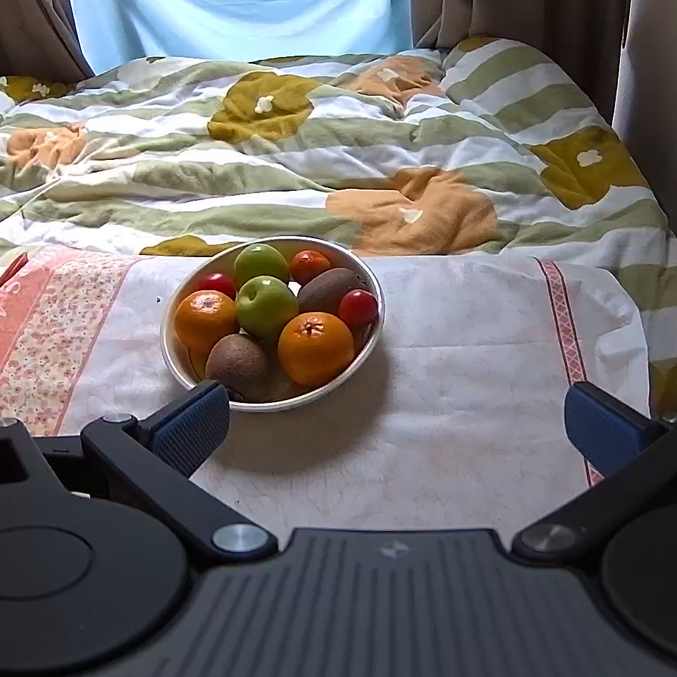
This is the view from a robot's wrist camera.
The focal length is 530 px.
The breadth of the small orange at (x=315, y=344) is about 60 mm.
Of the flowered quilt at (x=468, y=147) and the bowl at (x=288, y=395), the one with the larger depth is the flowered quilt.
